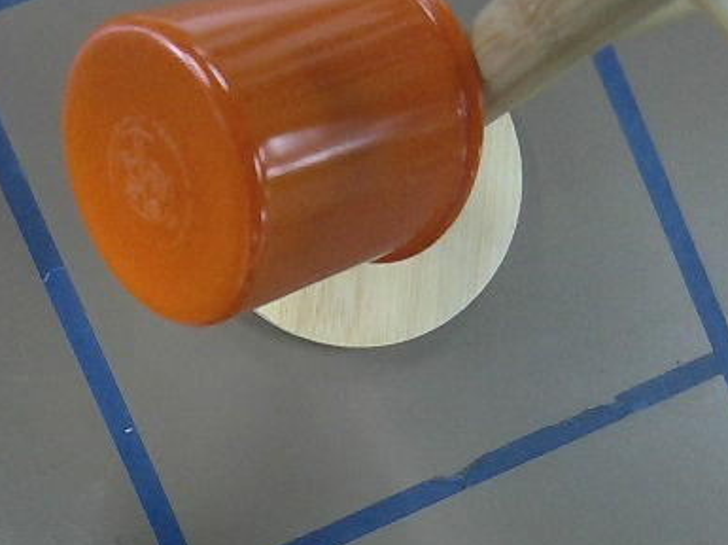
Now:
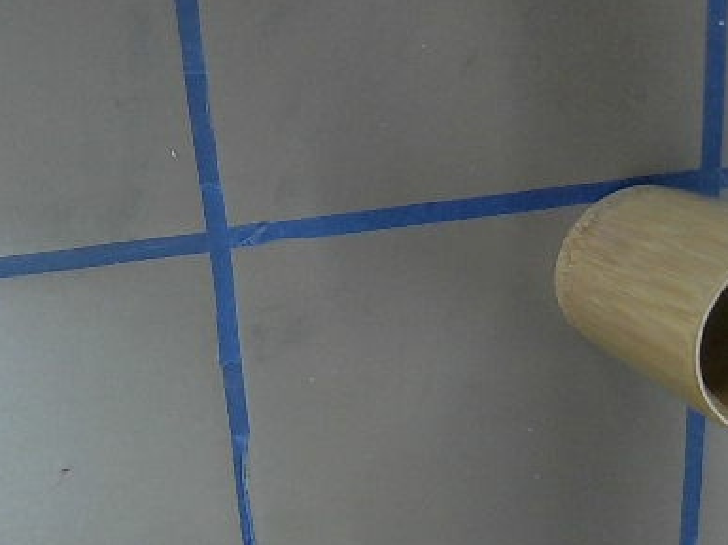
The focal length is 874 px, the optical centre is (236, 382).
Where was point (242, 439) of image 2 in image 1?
out of view
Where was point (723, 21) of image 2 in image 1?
[130, 428]
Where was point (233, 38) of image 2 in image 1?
out of view
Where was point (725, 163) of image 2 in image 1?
out of view
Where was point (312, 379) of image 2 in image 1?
out of view
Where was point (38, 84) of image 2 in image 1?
out of view
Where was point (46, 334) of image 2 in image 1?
out of view
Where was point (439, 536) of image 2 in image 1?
out of view
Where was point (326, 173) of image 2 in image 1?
out of view
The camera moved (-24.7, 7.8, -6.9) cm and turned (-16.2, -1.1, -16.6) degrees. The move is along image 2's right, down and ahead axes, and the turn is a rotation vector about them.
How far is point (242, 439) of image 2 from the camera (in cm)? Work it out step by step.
Same point in image 1: out of view, so can't triangulate
Depth: about 45.7 cm
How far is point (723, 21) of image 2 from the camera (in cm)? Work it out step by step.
Same point in image 1: (130, 428)
Lens distortion: small
With the camera's turn undone = (130, 428) rotated by (16.2, 1.1, 16.6) degrees = (171, 150)
Shift in x = 171 - 723 = -552 px
Pixels from centre = 171 - 236 = -65 px
Depth = (focal length * move right - pixels from centre * move ahead) / shift = (874 * (-24.7) - (-65) * (-6.9)) / (-552) = (-21587.8 - 448.5) / (-552) = -22036.3 / (-552) = 39.9 cm
